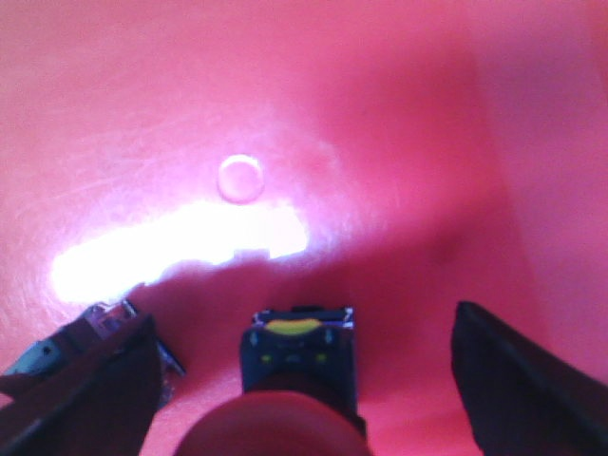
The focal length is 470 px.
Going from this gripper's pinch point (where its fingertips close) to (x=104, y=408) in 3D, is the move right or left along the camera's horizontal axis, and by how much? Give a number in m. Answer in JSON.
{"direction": "left", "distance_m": 0.038}

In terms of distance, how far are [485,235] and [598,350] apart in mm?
48

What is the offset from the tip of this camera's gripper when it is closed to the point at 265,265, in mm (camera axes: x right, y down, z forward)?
(-14, -16, 33)

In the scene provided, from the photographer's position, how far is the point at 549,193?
0.462 feet

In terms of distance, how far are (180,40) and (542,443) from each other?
0.140 metres

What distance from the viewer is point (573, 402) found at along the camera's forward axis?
0.071 m

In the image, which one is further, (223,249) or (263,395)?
(223,249)

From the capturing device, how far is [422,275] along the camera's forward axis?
0.146 m

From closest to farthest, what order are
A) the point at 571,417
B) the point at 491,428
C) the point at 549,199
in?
the point at 571,417, the point at 491,428, the point at 549,199

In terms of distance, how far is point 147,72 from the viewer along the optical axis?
15.0cm

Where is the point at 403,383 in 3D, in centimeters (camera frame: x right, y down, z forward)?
(3.2, 5.2, 14.9)

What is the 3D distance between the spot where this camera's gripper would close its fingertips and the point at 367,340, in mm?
38

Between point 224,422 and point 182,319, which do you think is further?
point 182,319

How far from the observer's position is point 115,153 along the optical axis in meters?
0.152

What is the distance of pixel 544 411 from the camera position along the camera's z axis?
76mm

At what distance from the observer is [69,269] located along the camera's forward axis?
15.6 cm

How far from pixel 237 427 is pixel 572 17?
142 millimetres

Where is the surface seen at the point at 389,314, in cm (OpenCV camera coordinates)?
(2.8, 3.1, 14.8)

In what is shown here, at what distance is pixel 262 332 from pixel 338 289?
4.0 cm

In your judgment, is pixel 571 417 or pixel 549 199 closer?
pixel 571 417

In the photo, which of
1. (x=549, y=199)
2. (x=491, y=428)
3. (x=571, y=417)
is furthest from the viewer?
(x=549, y=199)

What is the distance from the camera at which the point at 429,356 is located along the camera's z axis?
0.147m

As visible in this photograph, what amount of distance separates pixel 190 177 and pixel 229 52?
41mm

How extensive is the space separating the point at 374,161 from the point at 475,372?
6.8 centimetres

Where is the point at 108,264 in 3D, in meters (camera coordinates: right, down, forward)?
(-0.063, 0.016, 0.155)

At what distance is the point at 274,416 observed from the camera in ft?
0.250

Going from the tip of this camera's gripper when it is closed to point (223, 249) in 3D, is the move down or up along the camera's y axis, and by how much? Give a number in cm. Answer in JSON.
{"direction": "up", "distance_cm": 2.2}
